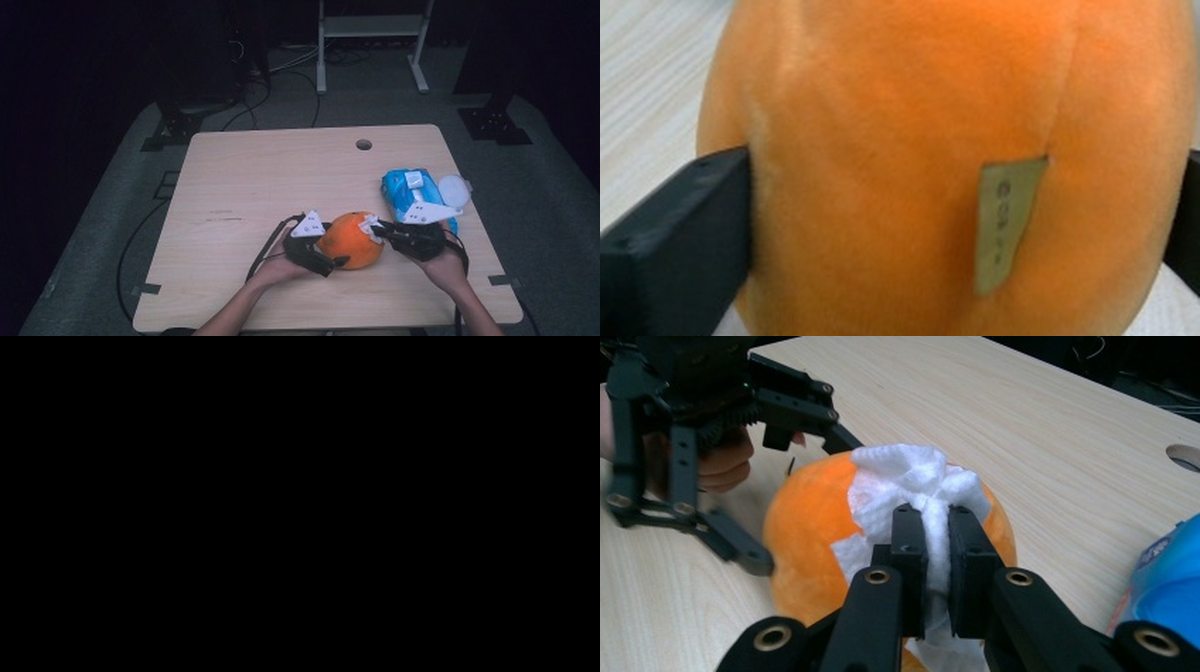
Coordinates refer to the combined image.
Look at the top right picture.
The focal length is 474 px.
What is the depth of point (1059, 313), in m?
0.07
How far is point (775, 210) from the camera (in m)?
0.08
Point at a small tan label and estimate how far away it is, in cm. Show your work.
Pixel: (1004, 225)
Edges: (975, 283), (1015, 163)
Size in pixels = √((1015 − 975)² + (283 − 163)²) = 126 px
Actual size ≈ 1.8 cm
Distance = focal length × actual size / size in pixels = 474 × 1.8 / 126 = 6.8 cm
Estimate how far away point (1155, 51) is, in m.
0.07
